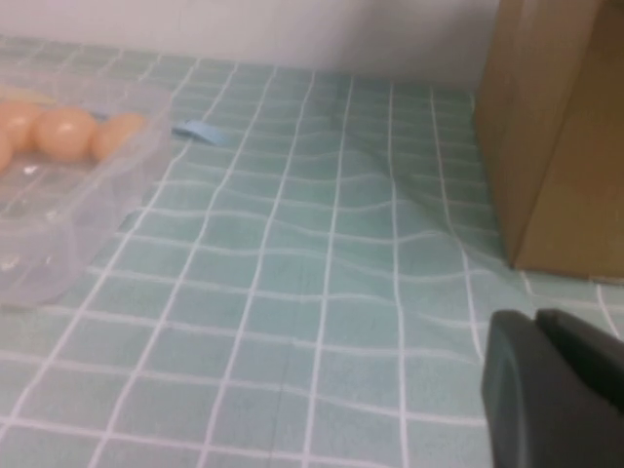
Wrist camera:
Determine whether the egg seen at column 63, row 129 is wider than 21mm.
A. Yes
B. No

A.

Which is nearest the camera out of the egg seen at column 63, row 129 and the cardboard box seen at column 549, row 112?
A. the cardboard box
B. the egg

A.

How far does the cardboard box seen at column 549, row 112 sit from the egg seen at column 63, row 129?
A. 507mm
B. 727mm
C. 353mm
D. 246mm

C.

